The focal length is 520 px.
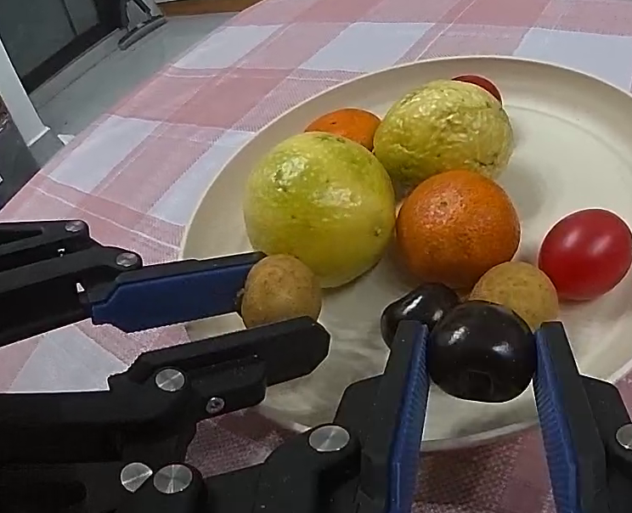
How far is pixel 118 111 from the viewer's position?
1.333ft

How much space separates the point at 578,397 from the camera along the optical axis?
81 mm

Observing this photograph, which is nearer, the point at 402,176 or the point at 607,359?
the point at 607,359

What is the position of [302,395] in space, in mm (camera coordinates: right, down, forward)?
(-6, 44, 163)

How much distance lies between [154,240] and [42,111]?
2294 mm

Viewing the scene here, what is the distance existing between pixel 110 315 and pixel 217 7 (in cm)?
234.4

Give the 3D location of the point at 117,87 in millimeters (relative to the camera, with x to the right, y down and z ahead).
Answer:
(-853, -649, 1962)

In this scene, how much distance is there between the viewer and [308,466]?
7.7 centimetres

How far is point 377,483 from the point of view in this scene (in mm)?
75

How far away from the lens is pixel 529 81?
0.730ft

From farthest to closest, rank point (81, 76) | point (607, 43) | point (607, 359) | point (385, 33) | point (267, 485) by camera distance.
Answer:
point (81, 76) > point (385, 33) > point (607, 43) > point (607, 359) > point (267, 485)

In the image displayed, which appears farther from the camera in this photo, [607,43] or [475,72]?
[607,43]

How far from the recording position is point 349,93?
0.26 meters

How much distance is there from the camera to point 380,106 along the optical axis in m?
0.26

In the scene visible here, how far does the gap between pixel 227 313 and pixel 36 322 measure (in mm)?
63

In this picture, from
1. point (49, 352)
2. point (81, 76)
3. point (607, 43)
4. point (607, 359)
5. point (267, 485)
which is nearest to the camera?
point (267, 485)

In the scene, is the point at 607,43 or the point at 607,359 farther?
the point at 607,43

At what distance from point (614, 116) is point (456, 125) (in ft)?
0.25

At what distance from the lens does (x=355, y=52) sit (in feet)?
1.12

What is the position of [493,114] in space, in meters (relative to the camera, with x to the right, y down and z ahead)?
(0.063, -0.052, 0.175)

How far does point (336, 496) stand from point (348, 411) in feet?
0.07

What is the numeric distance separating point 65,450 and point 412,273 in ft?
0.42

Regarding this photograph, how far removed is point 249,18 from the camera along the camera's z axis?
472 millimetres
